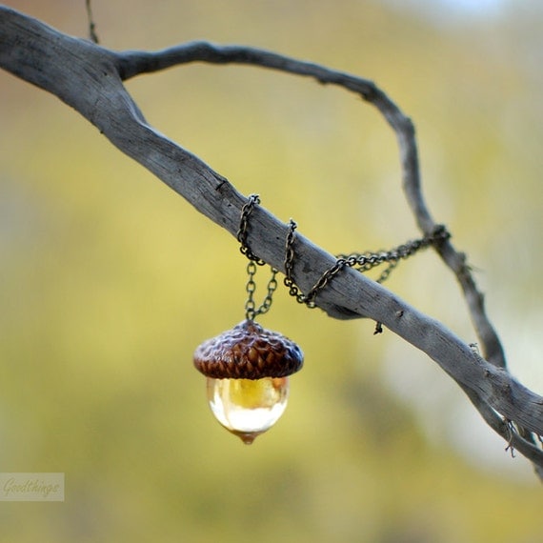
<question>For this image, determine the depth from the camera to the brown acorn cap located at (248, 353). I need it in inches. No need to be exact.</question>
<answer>About 9 inches</answer>
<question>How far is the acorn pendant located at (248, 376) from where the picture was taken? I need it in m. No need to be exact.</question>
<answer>About 0.23 meters</answer>
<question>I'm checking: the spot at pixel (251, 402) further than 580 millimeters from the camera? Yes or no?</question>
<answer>No</answer>
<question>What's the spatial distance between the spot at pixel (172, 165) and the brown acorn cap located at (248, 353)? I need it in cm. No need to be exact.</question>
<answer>About 4 centimeters</answer>
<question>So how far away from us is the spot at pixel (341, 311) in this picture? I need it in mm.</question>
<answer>About 216 millimeters</answer>
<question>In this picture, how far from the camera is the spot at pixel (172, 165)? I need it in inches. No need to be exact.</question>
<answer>About 9 inches</answer>
